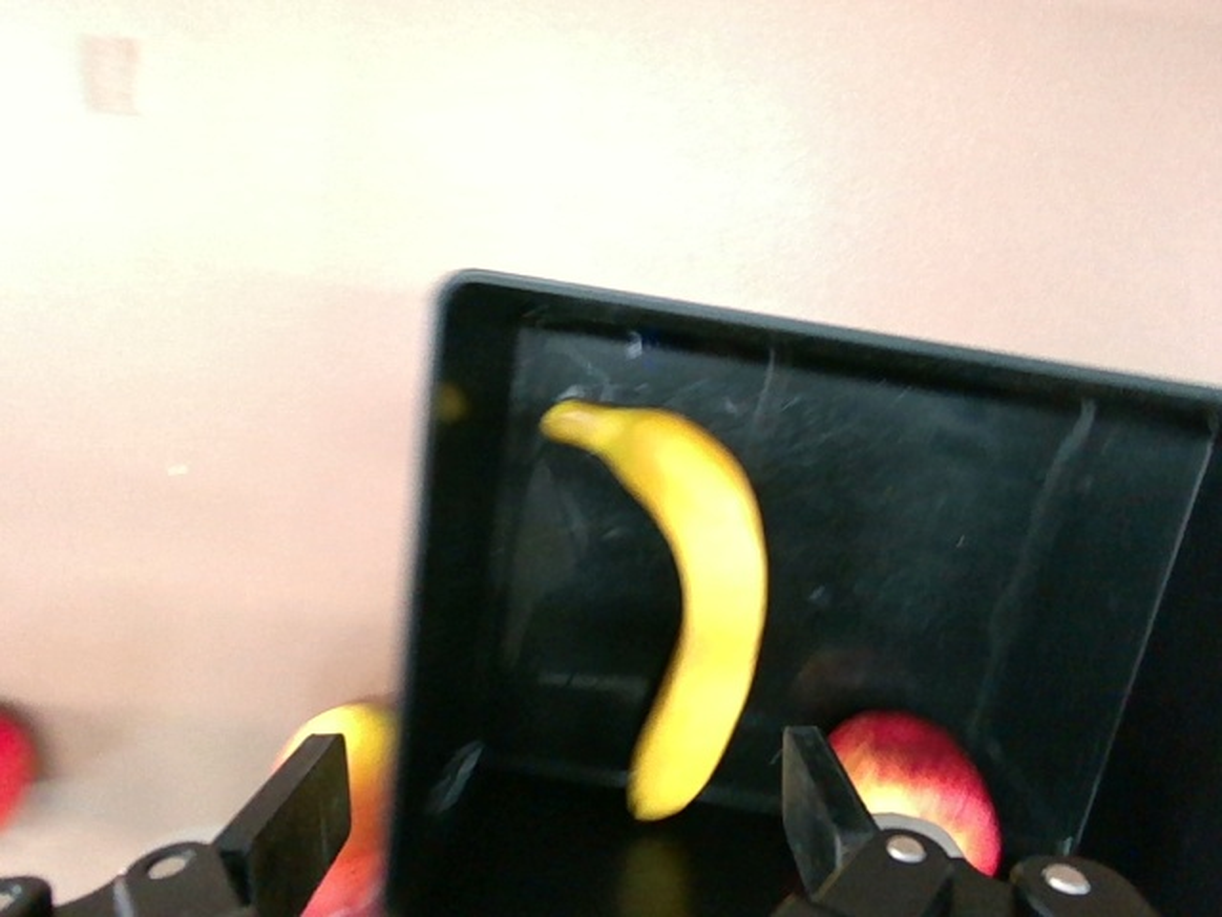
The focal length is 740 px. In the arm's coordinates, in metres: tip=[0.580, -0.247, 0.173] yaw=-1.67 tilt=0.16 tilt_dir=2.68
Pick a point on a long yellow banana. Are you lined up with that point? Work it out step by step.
Long yellow banana: at (673, 467)
Where the gripper would land: (616, 513)
Error right in the picture ≈ 0.025 m
Error up in the picture ≈ 0.030 m
Picture right, in the arm's axes = (cos(yaw), sin(yaw)) = (cos(-1.67), sin(-1.67)) = (-0.099, -0.995)
Picture up, in the arm's axes = (-sin(yaw), cos(yaw)) = (0.995, -0.099)
Move = error right × picture right + error up × picture up = 0.025 × (-0.099, -0.995) + 0.030 × (0.995, -0.099) = (0.027, -0.028) m
New position = tip + move = (0.580, -0.247) + (0.027, -0.028) = (0.607, -0.275) m
Distance to move = √(0.027² + (-0.028)²) = 0.039 m
Lined up (within 0.02 m)? 0.039 ≥ 0.02, so no
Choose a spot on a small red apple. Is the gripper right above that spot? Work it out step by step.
Small red apple: at (905, 765)
Where the gripper would land: (616, 513)
Error right in the picture ≈ 0.121 m
Error up in the picture ≈ -0.094 m
Picture right, in the arm's axes = (cos(yaw), sin(yaw)) = (cos(-1.67), sin(-1.67)) = (-0.099, -0.995)
Picture up, in the arm's axes = (-sin(yaw), cos(yaw)) = (0.995, -0.099)
Move = error right × picture right + error up × picture up = 0.121 × (-0.099, -0.995) + (-0.094) × (0.995, -0.099) = (-0.106, -0.111) m
New position = tip + move = (0.580, -0.247) + (-0.106, -0.111) = (0.474, -0.358) m
Distance to move = √((-0.106)² + (-0.111)²) = 0.153 m
Lined up (within 0.02 m)? 0.153 ≥ 0.02, so no
